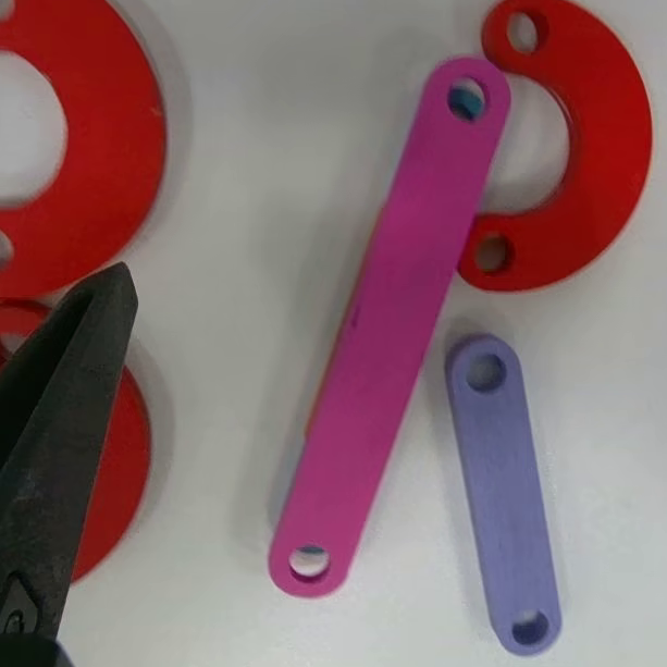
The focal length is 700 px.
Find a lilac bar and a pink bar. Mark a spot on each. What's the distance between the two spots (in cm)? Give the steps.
Lilac bar: at (505, 495), depth ≈ 17.6 cm
Pink bar: at (395, 322), depth ≈ 16.2 cm
Offset across the image ≈ 5.2 cm
Depth offset = 17.6 − 16.2 = 1.4 cm
Distance = √(offset across the image² + depth offset²) = √(5.2² + 1.4²) = 5.4 cm
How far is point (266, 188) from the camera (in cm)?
16.1
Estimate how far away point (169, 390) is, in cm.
16.5
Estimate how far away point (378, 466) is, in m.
0.167
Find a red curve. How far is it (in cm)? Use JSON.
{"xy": [595, 146], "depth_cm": 16.4}
